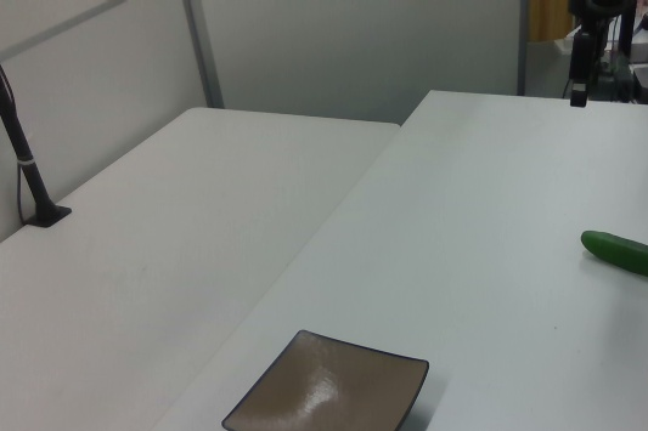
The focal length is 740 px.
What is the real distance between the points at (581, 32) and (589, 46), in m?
0.035
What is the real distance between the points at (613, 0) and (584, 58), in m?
0.080
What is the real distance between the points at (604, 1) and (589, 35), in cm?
4.8
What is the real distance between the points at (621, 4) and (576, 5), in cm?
5.8
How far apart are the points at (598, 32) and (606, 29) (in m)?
0.026
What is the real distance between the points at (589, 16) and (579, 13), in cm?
1.4
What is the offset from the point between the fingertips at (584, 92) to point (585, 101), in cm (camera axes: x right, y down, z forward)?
-1.0, 2.4, -4.4
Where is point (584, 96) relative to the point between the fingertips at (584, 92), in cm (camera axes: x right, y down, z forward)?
-1.2, 1.8, -4.7
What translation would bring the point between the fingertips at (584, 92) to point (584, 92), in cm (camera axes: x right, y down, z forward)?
-1.3, 1.3, -5.0
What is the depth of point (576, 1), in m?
0.974
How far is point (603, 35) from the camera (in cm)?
99.8
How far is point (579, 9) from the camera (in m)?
0.977
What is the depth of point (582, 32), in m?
0.985
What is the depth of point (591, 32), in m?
0.984
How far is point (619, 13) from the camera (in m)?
0.979
